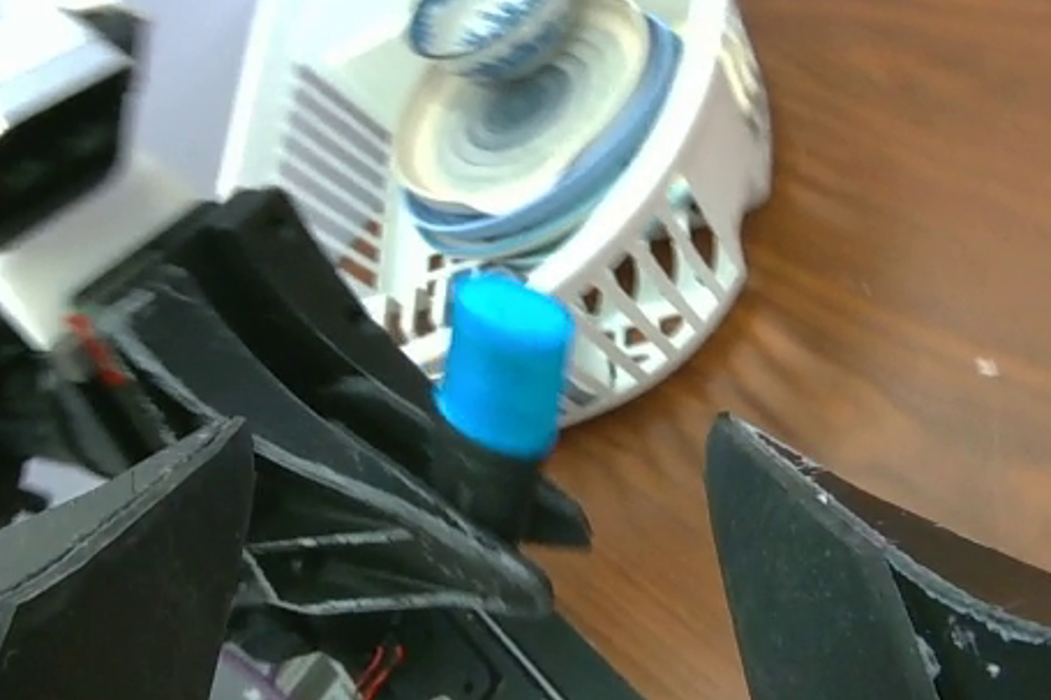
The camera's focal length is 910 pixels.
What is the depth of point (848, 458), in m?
0.443
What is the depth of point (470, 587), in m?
0.221
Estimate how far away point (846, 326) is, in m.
0.472
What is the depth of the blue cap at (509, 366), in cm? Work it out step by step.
Physical size ~ 2.4 cm
Endpoints: (448, 357), (564, 375)
Apparent size = sqrt((564 - 448)**2 + (375 - 357)**2) = 117 px
Distance from the camera = focal length * physical size / apparent size = 910 * 2.4 / 117 = 18.7 cm
